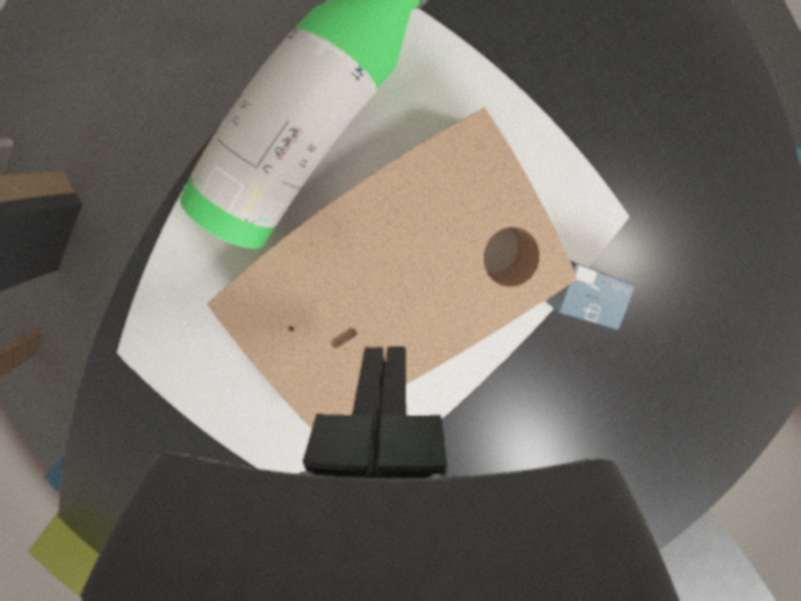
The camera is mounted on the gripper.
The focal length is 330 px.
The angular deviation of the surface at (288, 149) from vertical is 47 degrees.
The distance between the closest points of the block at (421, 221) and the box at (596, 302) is 0.004 m.
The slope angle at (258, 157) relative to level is 22 degrees.
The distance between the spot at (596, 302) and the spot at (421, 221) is 0.140 m.
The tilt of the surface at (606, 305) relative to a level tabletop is 0 degrees.
